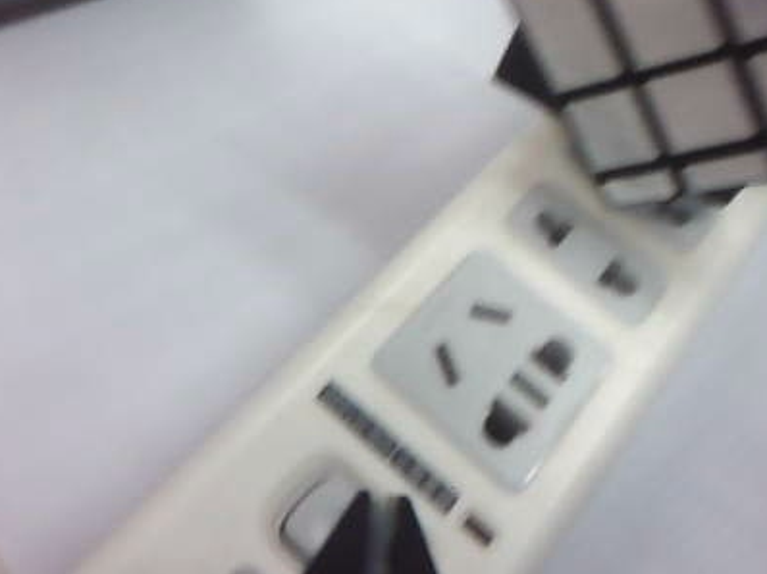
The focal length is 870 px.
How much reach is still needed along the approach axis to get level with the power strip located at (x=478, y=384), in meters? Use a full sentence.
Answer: Ignoring sideways offset, the power strip located at (x=478, y=384) is ahead of the fingertips along the gripper's pointing direction by 0.054 meters.
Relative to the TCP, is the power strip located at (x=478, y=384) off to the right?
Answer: yes
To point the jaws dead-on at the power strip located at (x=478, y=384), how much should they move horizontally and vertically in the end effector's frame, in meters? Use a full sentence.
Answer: The alignment correction needed for the power strip located at (x=478, y=384) in the end effector's frame is 0.011 meters right and 0.033 meters down.
